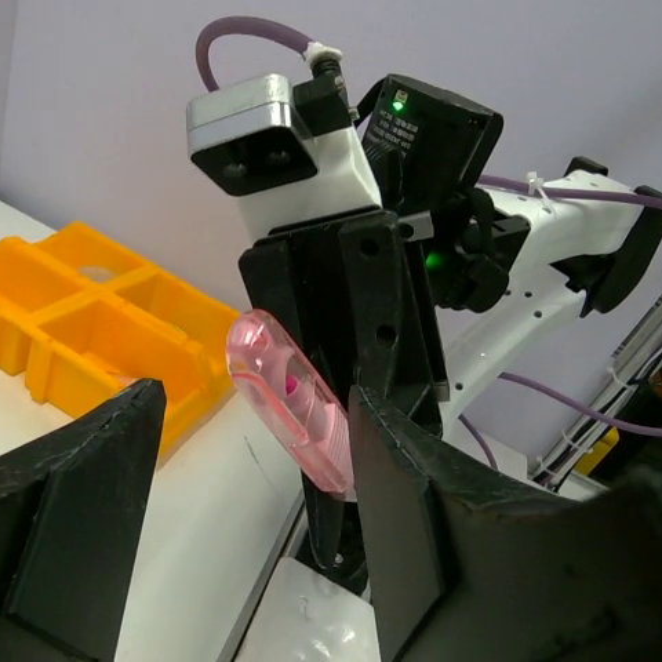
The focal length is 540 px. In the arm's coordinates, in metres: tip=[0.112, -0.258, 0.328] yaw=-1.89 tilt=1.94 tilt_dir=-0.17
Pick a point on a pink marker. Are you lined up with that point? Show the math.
Pink marker: pixel (272, 373)
Spot straight below the gripper: (252, 396)
Gap right in the picture ≈ 0.003 m
Gap up in the picture ≈ -0.001 m
Picture right, in the arm's axes = (cos(yaw), sin(yaw)) = (cos(-1.89), sin(-1.89)) = (-0.314, -0.949)
Picture up, in the arm's axes = (-sin(yaw), cos(yaw)) = (0.949, -0.314)
Move = gap right * picture right + gap up * picture up = 0.003 * (-0.314, -0.949) + (-0.001) * (0.949, -0.314) = (-0.002, -0.003) m
Goal = tip + move = (0.112, -0.258) + (-0.002, -0.003) = (0.110, -0.261) m
Distance to move = sqrt((-0.002)^2 + (-0.003)^2) = 0.004 m
Lined up (within 0.02 m)? 0.004 < 0.02, so yes
